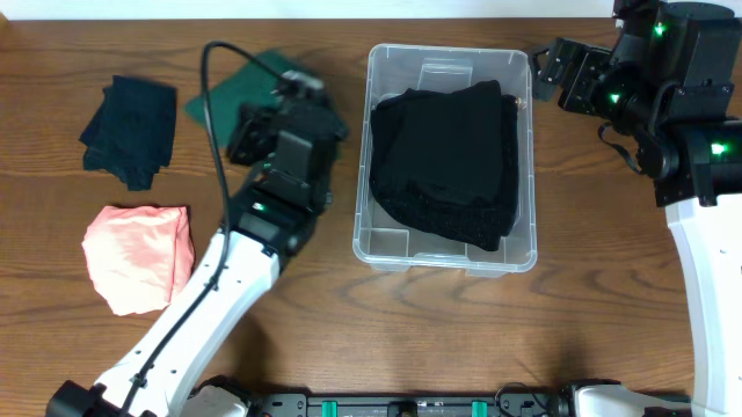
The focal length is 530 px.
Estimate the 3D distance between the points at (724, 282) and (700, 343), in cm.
5.9
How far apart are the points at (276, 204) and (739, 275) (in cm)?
40.1
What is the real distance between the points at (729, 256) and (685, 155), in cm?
8.3
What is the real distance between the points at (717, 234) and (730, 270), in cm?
2.8
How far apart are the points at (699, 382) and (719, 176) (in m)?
0.165
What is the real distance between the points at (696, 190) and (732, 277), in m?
0.070
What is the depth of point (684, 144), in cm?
41.2
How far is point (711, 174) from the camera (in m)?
0.407
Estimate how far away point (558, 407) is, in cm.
70.6
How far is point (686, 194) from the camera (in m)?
0.413
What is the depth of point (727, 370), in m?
0.392
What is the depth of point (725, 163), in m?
0.408
